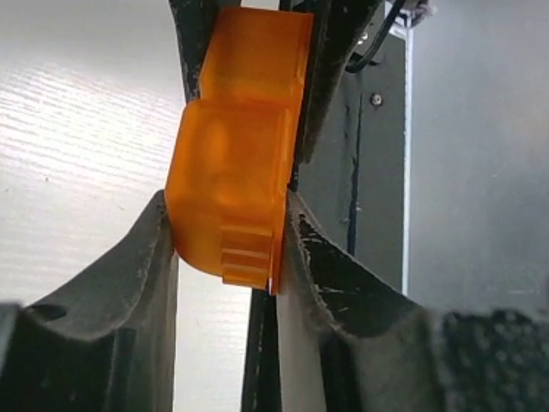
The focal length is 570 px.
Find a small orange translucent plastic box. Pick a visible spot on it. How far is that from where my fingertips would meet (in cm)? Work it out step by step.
Where the fingertips would meet: at (232, 204), depth ≈ 14.9 cm
Small orange translucent plastic box: at (234, 176), depth ≈ 11.7 cm
Ahead = object depth − fingertip depth = 11.7 − 14.9 = -3.2 cm
Right of the fingertips ≈ 0.1 cm
Down from the fingertips ≈ -0.9 cm
Total distance = √(ahead² + right² + down²) = √((-3.2)² + 0.1² + (-0.9)²) = 3.3 cm
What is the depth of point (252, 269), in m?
0.12
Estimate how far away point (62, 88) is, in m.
0.32
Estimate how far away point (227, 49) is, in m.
0.14
